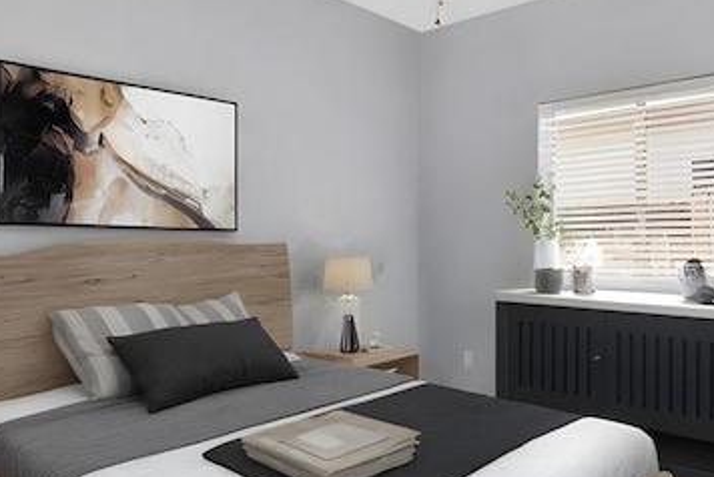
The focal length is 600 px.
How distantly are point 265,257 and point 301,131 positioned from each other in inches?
33.7

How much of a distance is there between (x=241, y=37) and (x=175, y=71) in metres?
0.49

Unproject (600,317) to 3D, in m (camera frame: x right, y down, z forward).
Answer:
(1.28, 0.42, 3.03)

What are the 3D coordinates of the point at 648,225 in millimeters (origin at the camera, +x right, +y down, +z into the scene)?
(1704, -76, 3343)

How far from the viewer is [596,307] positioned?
3.04 meters

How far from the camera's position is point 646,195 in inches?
132

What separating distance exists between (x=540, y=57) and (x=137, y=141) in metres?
2.49

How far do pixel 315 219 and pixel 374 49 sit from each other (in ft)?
4.33

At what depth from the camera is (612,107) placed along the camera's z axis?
3.49 meters

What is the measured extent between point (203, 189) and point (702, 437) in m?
2.77

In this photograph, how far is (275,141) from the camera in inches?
143

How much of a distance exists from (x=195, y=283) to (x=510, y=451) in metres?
1.92

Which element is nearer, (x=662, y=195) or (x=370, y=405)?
(x=370, y=405)

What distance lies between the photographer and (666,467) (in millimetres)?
2805

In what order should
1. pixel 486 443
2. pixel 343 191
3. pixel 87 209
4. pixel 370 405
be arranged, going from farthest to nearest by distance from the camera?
pixel 343 191 → pixel 87 209 → pixel 370 405 → pixel 486 443

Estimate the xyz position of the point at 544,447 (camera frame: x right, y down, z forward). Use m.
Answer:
(0.57, 0.64, 1.77)

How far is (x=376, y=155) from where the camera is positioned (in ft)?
13.8

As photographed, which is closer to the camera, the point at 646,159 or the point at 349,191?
the point at 646,159

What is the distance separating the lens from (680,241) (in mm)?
3209

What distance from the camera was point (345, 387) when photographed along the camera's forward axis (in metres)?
2.51

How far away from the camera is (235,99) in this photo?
3431 millimetres

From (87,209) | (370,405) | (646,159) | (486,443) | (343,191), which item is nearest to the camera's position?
(486,443)
